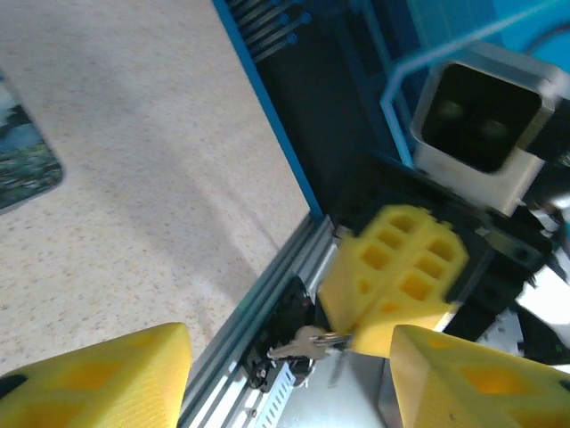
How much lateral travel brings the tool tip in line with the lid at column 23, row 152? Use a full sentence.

Seen from the wrist camera, the lid at column 23, row 152 is offset from the fingertips by 19 cm to the left.

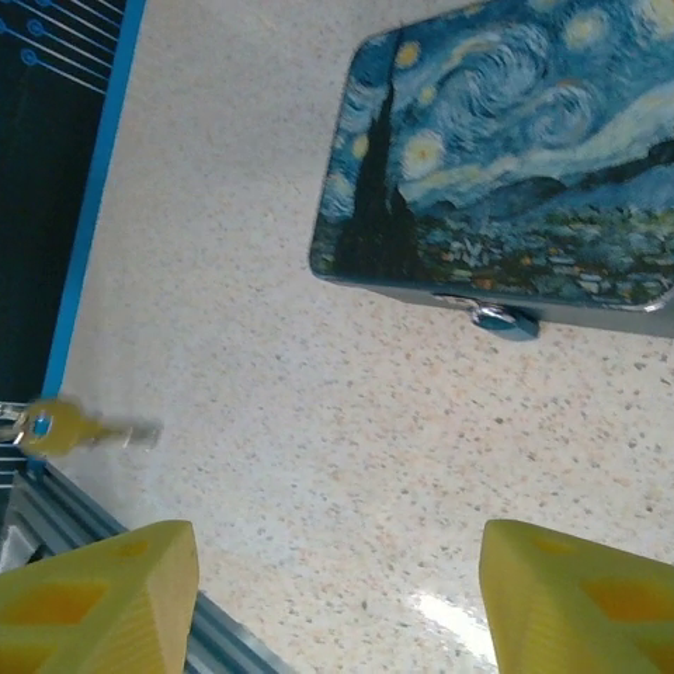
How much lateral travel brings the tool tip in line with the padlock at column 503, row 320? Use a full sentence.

Seen from the wrist camera, the padlock at column 503, row 320 is offset from the fingertips by 8 cm to the right.

